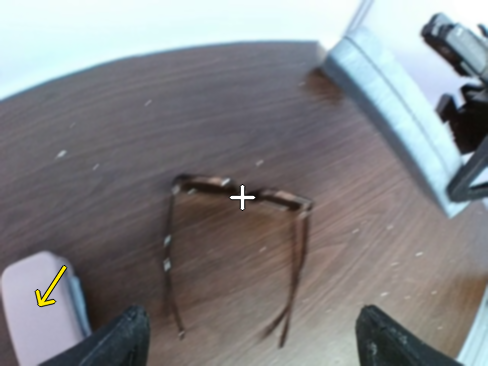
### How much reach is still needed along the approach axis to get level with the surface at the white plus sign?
~193 mm

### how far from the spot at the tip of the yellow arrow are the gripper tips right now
~184 mm

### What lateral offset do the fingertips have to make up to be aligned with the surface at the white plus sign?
left by 12 mm

